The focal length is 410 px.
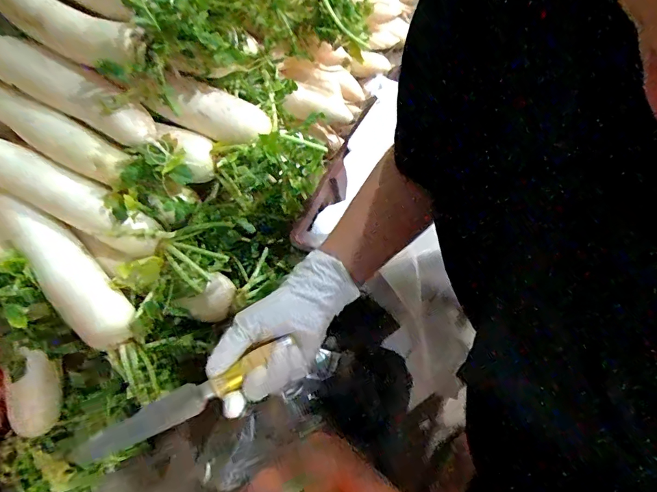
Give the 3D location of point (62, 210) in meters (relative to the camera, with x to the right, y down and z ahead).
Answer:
(-0.332, -0.045, 0.528)

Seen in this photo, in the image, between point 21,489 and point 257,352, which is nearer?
point 257,352

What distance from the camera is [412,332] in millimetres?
521

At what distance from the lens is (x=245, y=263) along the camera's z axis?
2.135 feet

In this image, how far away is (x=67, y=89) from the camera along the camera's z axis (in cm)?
50.9

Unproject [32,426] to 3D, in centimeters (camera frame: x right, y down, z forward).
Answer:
(-40.6, 24.9, 59.2)

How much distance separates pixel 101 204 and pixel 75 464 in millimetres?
398

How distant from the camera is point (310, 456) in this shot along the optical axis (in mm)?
467

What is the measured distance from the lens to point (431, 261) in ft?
1.72

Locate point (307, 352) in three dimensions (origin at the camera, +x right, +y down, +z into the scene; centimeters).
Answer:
(-2.0, 10.7, 41.5)

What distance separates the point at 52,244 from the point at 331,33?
531mm

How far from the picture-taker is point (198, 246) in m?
0.57

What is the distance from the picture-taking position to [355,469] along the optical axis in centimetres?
45.6

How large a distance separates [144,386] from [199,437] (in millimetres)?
212

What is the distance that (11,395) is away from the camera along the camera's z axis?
0.57 metres

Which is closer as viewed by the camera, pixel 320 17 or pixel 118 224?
pixel 118 224

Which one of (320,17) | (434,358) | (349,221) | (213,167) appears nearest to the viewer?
(349,221)

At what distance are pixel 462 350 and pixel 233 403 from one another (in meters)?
0.28

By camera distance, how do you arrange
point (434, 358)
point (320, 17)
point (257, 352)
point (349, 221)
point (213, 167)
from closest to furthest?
point (257, 352)
point (349, 221)
point (434, 358)
point (213, 167)
point (320, 17)

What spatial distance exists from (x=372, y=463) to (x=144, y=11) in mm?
538

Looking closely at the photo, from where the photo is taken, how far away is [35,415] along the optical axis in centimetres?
59.3

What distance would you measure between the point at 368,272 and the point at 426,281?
0.13 metres
